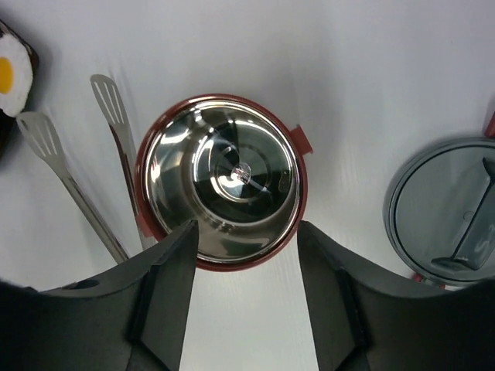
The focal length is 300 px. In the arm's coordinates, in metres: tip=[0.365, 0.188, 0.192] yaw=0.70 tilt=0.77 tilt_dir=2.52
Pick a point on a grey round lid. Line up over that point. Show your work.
Grey round lid: pixel (438, 210)
Going straight down, the gripper lands at: (286, 185)
Error right in the picture ≈ 0.147 m
Error up in the picture ≈ -0.021 m
Picture right, in the arm's axes = (cos(yaw), sin(yaw)) = (cos(0.70), sin(0.70)) = (0.765, 0.644)
Picture up, in the arm's axes = (-sin(yaw), cos(yaw)) = (-0.644, 0.765)
Move = error right · picture right + error up · picture up = 0.147 · (0.765, 0.644) + (-0.021) · (-0.644, 0.765) = (0.126, 0.079) m
Goal = tip + move = (0.365, 0.188) + (0.126, 0.079) = (0.491, 0.267) m
Distance to move = √(0.126² + 0.079²) = 0.149 m
Lined up before moving (within 0.02 m)? 0.149 ≥ 0.02, so no
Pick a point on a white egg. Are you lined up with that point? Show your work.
White egg: pixel (16, 69)
Going straight down, the gripper lands at: (286, 185)
Error right in the picture ≈ -0.294 m
Error up in the picture ≈ 0.129 m
Picture right, in the arm's axes = (cos(yaw), sin(yaw)) = (cos(0.70), sin(0.70)) = (0.765, 0.644)
Picture up, in the arm's axes = (-sin(yaw), cos(yaw)) = (-0.644, 0.765)
Move = error right · picture right + error up · picture up = -0.294 · (0.765, 0.644) + 0.129 · (-0.644, 0.765) = (-0.308, -0.091) m
Goal = tip + move = (0.365, 0.188) + (-0.308, -0.091) = (0.057, 0.097) m
Distance to move = √((-0.308)² + (-0.091)²) = 0.321 m
Lined up (within 0.02 m)? 0.321 ≥ 0.02, so no
